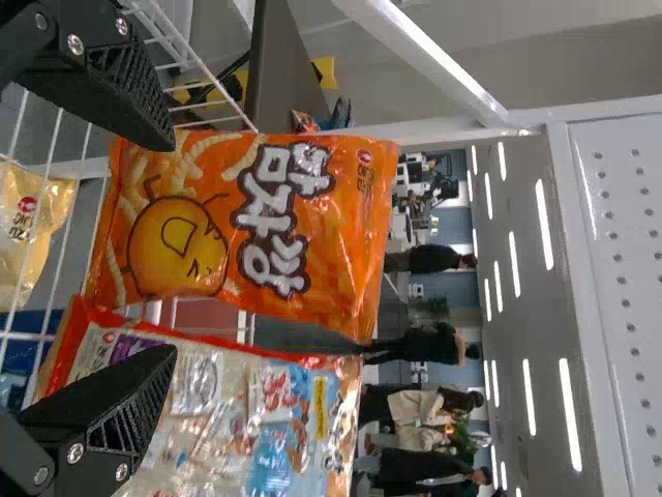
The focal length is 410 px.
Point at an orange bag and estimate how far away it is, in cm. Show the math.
Location: (243, 229)
Endpoints: (104, 205), (386, 241)
Size in pixels = √((386 - 104)² + (241 - 205)²) = 284 px
Physical size ≈ 21.1 cm
Depth = focal length × physical size / size in pixels = 410 × 21.1 / 284 = 30.5 cm
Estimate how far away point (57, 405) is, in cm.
11.9
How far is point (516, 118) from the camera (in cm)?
32.5
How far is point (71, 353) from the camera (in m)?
0.253
